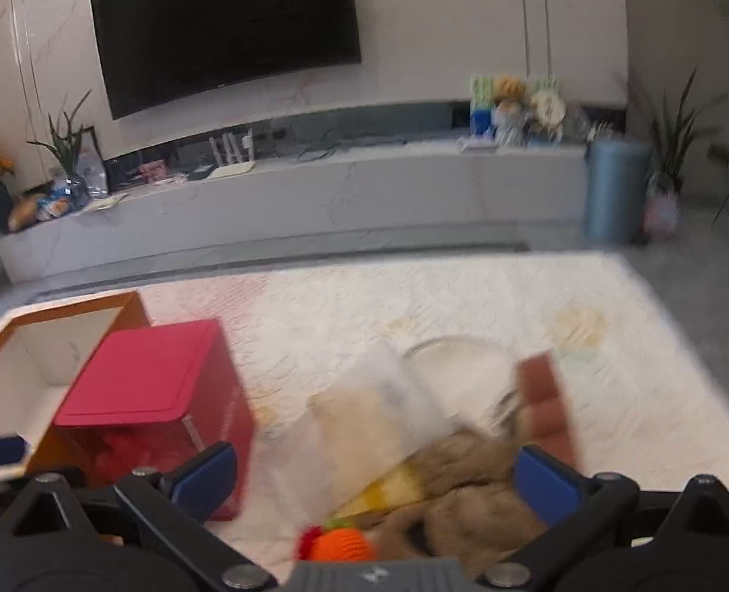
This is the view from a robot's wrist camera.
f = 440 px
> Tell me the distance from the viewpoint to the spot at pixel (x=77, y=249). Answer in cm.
Approx. 194.7cm
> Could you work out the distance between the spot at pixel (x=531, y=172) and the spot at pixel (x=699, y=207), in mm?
Approx. 1080mm
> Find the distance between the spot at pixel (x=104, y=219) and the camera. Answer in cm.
Approx. 185.4cm
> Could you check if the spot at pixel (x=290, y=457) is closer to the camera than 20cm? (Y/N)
N
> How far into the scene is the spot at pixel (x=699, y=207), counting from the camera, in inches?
Approx. 70.5in
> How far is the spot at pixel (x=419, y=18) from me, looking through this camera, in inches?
Approx. 61.9in
